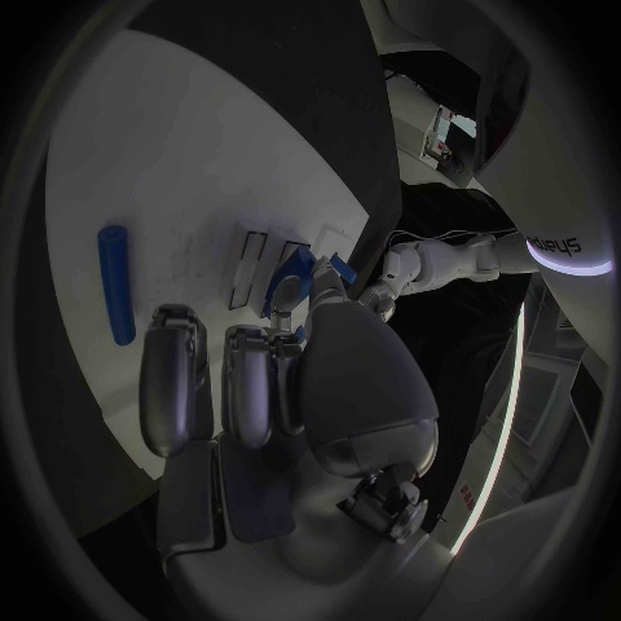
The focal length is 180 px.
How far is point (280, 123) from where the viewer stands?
0.090 m

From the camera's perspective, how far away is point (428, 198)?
1.020 metres

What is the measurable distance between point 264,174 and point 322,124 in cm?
6.7

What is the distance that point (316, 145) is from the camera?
125 millimetres

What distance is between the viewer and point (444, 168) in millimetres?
1065

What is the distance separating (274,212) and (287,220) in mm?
19

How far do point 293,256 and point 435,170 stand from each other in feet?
5.554

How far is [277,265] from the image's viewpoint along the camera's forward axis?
0.146 metres

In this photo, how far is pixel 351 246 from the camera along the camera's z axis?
0.318 m

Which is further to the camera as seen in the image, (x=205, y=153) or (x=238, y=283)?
(x=238, y=283)

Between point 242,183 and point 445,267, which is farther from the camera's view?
point 445,267

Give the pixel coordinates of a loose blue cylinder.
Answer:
(117,285)

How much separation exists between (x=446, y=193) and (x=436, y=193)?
9.2 cm

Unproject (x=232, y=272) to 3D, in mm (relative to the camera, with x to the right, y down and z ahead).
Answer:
(-55, -22, 122)

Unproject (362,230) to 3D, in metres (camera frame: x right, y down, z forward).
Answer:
(0.116, -0.129, 0.333)

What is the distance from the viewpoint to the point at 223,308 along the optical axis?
14.2cm

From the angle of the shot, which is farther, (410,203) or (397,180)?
(410,203)

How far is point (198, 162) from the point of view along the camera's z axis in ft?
0.224
